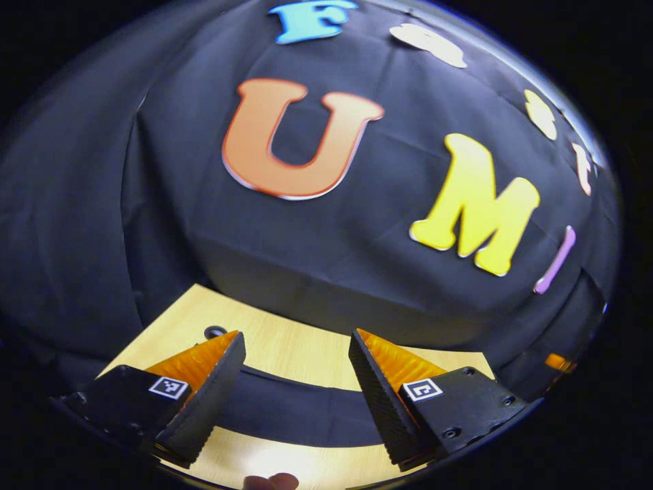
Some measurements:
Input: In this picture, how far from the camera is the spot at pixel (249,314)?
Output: Roughly 49.8 centimetres.
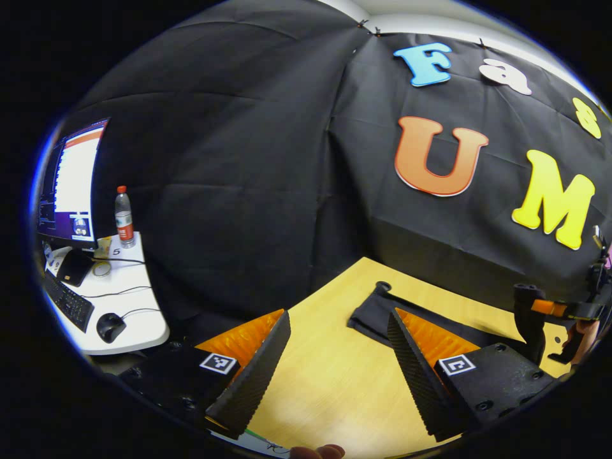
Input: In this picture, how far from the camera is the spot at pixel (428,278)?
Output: Roughly 60.2 centimetres.
